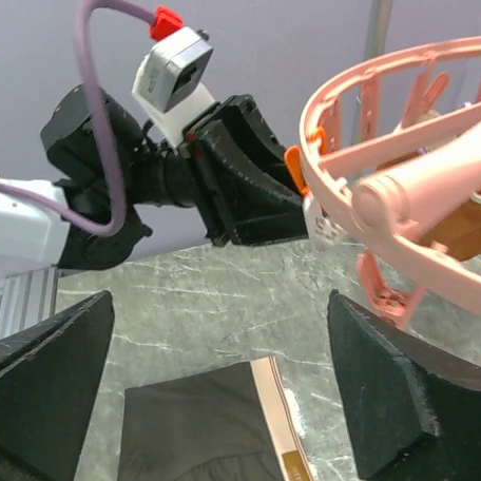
> How far does the arm still need to advance before the fingertips are even with the underwear @ (209, 438)?
~0.073 m.
> I need to line up with the underwear @ (209, 438). How far sideways?
0.025 m to the left.
